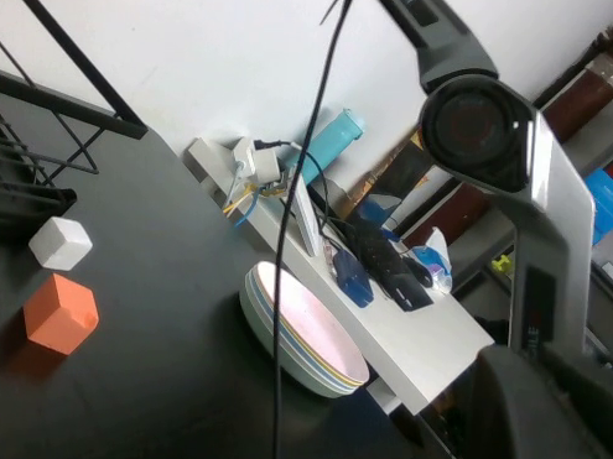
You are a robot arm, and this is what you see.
To grab the white block at (61, 243), should the gripper move toward the right or left side of the image?
(A) left
(B) right
A

Dragging the white block at (61, 243) to the left in the image: toward the centre or away from the centre?
(A) away from the centre
(B) toward the centre
A

